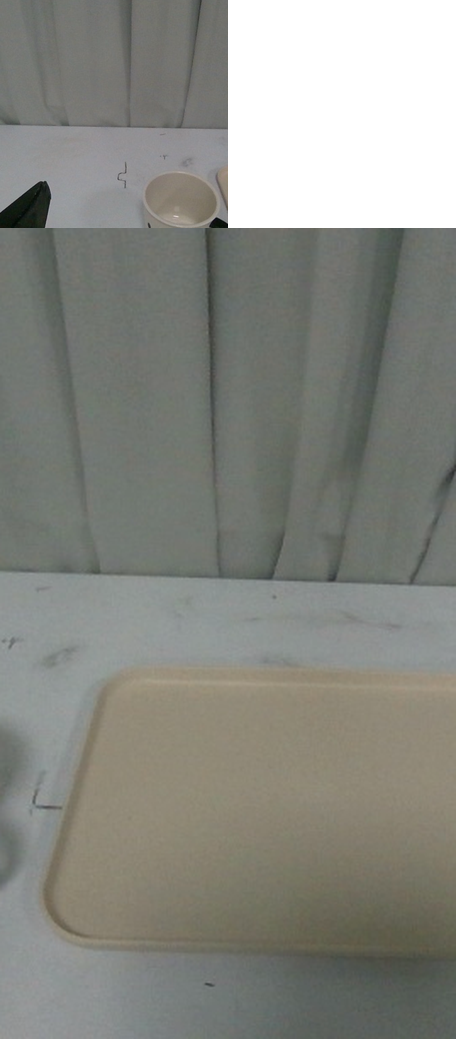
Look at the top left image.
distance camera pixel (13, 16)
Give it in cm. It's about 49.5 cm away.
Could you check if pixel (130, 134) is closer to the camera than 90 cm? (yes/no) Yes
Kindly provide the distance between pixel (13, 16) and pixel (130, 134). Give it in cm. Around 32.6 cm.
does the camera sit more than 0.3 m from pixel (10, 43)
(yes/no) Yes
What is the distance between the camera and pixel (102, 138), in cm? It's about 59.3 cm away.
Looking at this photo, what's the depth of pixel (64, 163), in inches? I'd estimate 20.6 in.
